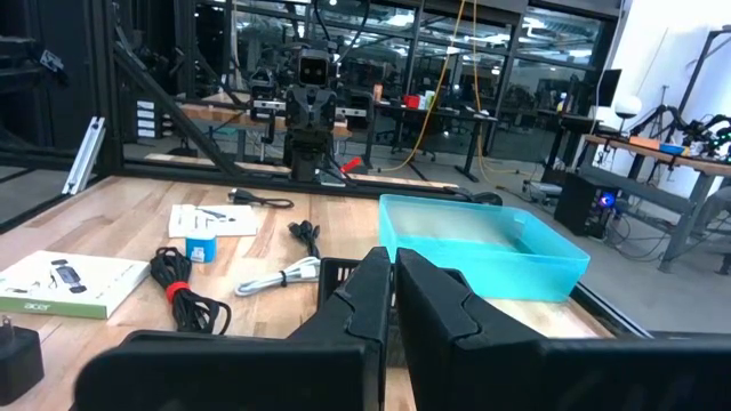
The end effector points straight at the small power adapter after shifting 247mm left and 134mm down.
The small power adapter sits 256mm from the camera.
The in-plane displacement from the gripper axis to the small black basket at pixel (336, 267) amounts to 41mm left and 147mm down.
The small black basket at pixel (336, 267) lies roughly 296mm from the fingertips.
